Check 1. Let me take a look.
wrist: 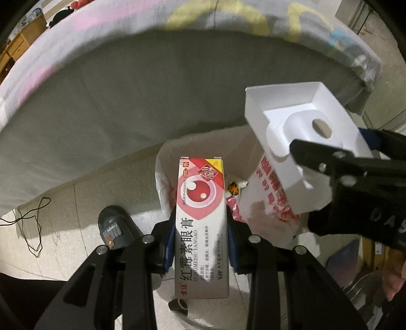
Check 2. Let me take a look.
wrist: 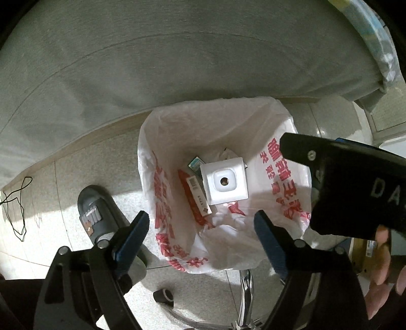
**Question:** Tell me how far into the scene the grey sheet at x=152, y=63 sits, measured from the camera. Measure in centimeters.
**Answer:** I'd estimate 10.9 cm.

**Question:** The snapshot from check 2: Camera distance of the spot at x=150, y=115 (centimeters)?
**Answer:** The spot at x=150, y=115 sits about 18.1 cm away.

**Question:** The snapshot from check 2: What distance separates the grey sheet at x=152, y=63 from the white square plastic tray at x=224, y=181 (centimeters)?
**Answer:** roughly 29.6 cm

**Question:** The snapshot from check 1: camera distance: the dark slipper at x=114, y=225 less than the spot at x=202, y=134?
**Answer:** No

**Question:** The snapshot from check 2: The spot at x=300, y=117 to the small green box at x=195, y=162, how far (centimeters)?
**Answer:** approx 41.7 cm

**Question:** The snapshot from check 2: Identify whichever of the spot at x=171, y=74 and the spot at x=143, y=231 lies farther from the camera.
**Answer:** the spot at x=171, y=74

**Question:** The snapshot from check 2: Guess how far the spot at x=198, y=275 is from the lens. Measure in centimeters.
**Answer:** It's roughly 38.2 cm from the lens.

